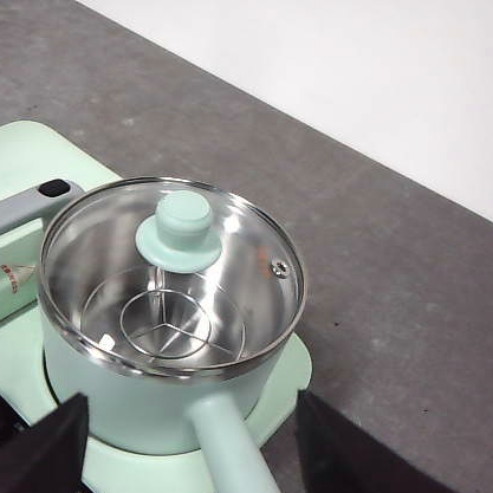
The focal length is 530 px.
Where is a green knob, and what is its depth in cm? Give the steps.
Position in the image: (175, 239)
Edge pixels: (165, 196), (186, 272)
Apparent span = √((186 - 165)² + (272 - 196)²) = 79 px
Actual span ≈ 4.2 cm
Distance = focal length × actual span / apparent span = 530 × 4.2 / 79 = 28.2 cm
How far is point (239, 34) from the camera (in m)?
0.767
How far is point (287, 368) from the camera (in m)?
0.388
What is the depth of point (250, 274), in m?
0.344
